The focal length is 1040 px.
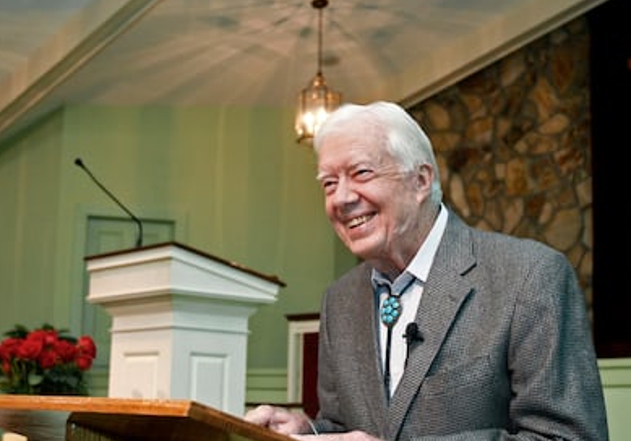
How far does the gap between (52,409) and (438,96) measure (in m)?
7.39

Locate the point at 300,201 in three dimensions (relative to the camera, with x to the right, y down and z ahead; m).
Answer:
(-0.12, -0.15, 8.58)

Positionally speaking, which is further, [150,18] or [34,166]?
[34,166]

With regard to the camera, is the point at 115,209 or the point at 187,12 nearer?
the point at 187,12

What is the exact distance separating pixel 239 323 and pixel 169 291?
40 cm

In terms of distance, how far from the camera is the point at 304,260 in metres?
8.46

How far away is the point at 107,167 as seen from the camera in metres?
8.39

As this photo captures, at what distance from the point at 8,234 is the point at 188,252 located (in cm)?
584

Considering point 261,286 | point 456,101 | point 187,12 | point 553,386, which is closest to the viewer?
point 553,386

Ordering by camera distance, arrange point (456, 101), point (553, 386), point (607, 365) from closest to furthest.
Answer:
1. point (553, 386)
2. point (607, 365)
3. point (456, 101)

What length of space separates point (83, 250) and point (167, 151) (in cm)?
106

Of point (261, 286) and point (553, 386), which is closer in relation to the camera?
point (553, 386)

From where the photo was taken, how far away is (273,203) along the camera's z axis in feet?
28.1

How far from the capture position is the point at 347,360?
55.0 inches

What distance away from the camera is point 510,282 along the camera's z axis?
1283 millimetres

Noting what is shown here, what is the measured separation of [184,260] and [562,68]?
470 cm

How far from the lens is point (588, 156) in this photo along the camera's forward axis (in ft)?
23.6

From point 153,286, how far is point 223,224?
16.4 ft

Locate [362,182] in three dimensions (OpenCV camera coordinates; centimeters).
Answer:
(6, -5, 130)

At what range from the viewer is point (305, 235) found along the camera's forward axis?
28.0 feet

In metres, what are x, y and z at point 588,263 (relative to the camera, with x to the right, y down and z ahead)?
(1.86, 0.29, 7.09)

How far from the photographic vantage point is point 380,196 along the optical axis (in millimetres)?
1300

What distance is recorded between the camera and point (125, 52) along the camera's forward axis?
7378 mm
